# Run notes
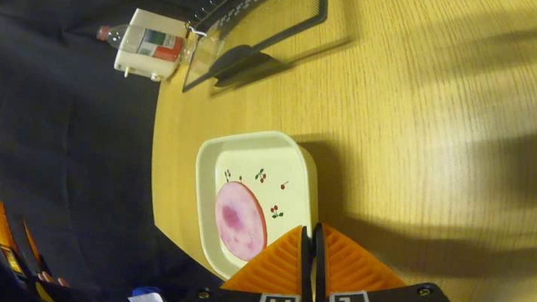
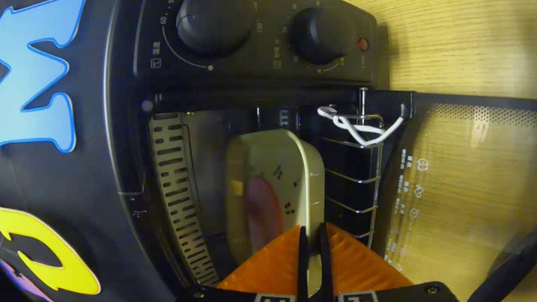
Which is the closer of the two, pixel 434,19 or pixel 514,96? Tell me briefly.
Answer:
Pixel 514,96, it seems.
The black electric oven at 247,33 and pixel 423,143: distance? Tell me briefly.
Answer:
My estimate is 14.3 cm.
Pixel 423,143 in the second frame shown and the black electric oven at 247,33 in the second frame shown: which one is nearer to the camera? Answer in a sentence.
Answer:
It looks like the black electric oven at 247,33 in the second frame shown is nearer.
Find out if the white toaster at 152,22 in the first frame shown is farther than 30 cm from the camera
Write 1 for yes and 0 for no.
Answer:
1
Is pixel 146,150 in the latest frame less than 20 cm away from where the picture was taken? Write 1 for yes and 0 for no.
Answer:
1
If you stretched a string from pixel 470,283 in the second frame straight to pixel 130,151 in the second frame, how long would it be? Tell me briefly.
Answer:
It comes to 25.4 cm.
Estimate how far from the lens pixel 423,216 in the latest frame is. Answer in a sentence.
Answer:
The camera is 15.6 cm from pixel 423,216 in the latest frame.
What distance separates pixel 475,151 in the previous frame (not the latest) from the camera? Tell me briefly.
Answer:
10.1 cm from the camera.
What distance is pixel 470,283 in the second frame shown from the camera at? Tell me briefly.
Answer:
Roughly 11.6 cm from the viewpoint.
